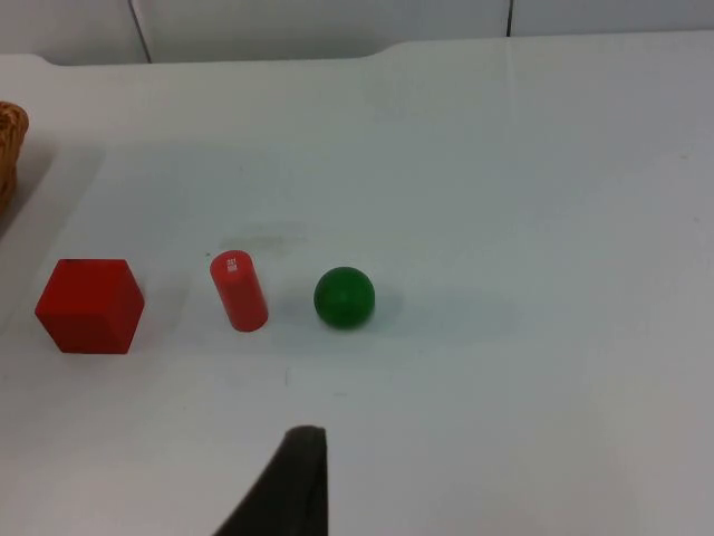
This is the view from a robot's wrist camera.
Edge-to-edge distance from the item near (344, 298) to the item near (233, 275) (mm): 36
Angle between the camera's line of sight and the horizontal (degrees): 48
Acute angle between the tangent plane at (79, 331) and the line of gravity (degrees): 0
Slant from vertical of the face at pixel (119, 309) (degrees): 1
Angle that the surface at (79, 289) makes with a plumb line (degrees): 89
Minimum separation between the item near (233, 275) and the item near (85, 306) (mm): 65
